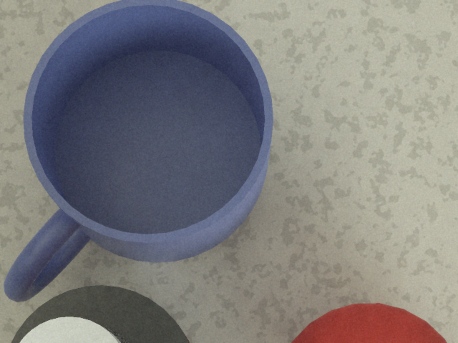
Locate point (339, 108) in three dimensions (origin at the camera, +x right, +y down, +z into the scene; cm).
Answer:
(4.5, -2.6, 63.9)

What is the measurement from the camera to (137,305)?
1.571ft

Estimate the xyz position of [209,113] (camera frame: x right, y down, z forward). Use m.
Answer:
(-0.008, -0.023, 0.635)

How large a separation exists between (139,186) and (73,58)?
0.07 meters

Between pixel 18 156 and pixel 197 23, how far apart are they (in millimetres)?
105

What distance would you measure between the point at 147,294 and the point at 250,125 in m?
0.08

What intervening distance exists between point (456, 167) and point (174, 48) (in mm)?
123

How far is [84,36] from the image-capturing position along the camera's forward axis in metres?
0.58

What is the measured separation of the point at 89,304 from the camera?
47.0cm

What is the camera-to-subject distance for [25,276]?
566 mm

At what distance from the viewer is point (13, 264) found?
0.57 meters

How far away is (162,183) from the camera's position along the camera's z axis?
0.63 metres

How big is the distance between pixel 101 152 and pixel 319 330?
0.12 m

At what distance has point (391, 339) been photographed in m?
0.57

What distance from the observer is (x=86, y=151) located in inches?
24.91

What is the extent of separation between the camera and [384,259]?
630 mm

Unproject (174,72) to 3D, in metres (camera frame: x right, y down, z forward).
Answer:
(-0.022, -0.040, 0.637)

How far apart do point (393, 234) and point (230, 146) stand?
0.07 m
